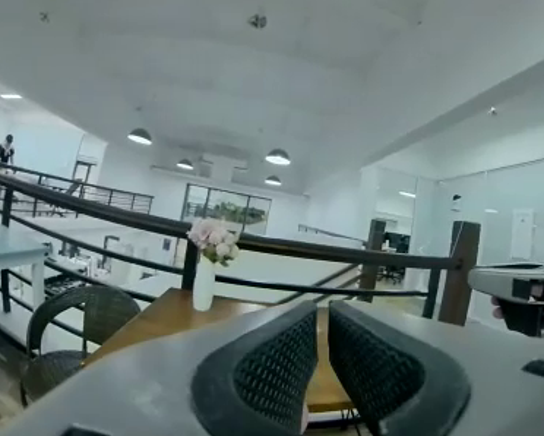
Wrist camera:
- farthest of the surface at <367, 101> and the surface at <158, 106>: the surface at <158, 106>
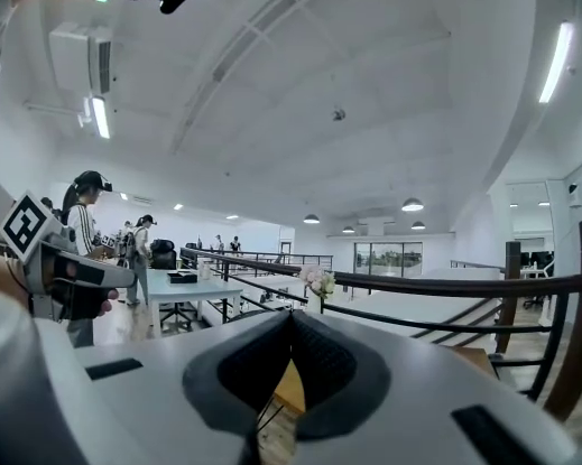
- farthest of the surface at <270, 76> and the surface at <413, 127>: the surface at <413, 127>
